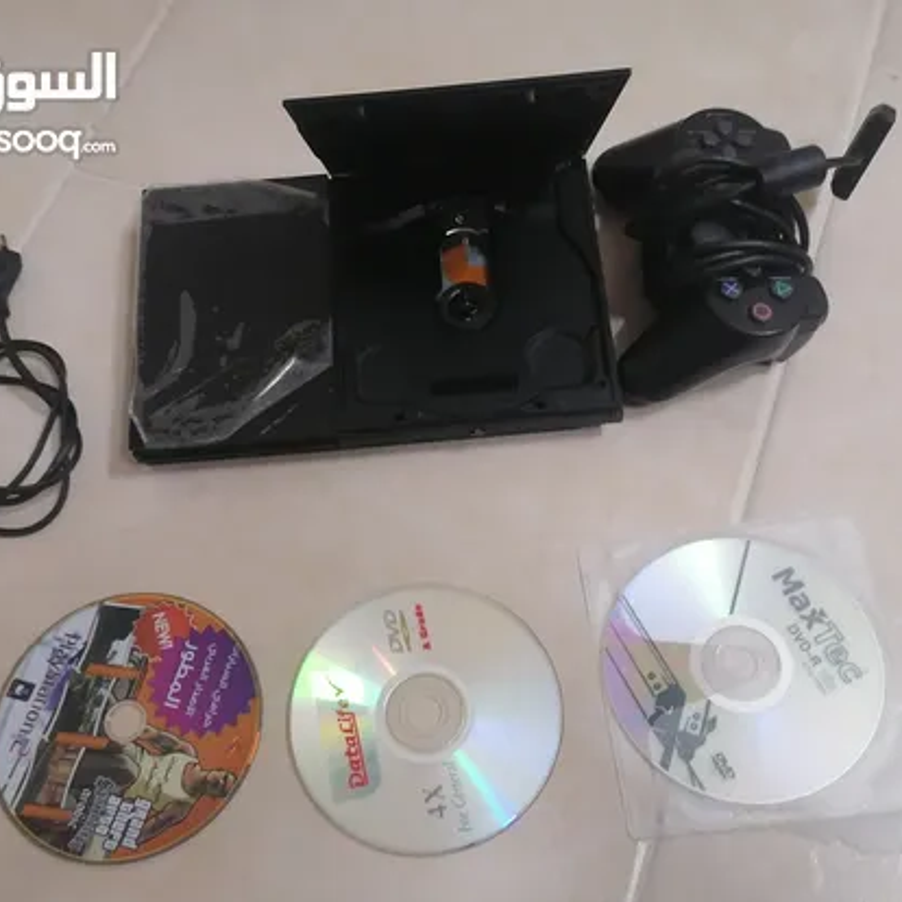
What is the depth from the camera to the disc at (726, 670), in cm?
47.3
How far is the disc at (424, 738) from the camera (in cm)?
47.2
